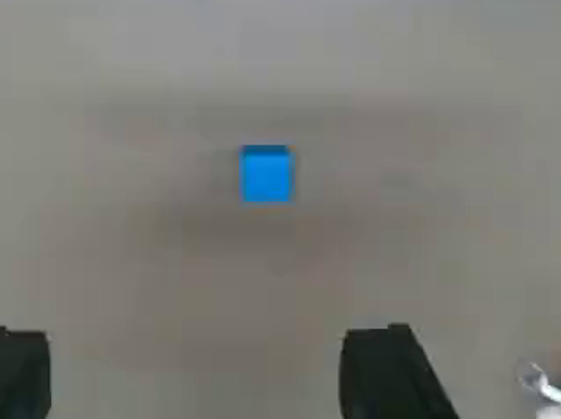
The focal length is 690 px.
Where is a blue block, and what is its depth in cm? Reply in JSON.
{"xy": [268, 165], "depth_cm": 49.8}
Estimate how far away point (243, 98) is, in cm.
51.9
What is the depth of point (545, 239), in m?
0.54
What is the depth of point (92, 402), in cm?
57.3
